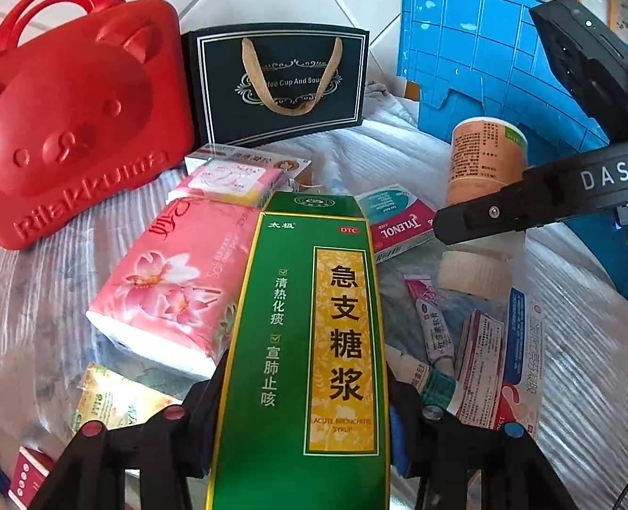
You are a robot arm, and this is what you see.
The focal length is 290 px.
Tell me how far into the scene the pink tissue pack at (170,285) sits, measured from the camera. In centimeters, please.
I'd say 14.4 cm.

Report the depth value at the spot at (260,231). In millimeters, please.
The spot at (260,231) sits about 129 mm away.

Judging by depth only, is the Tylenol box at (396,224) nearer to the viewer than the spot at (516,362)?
No.

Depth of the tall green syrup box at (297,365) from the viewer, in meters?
It's 0.089 m away.

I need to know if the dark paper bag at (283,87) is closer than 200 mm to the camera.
No.

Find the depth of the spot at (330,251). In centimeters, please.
The depth is 12.3 cm.

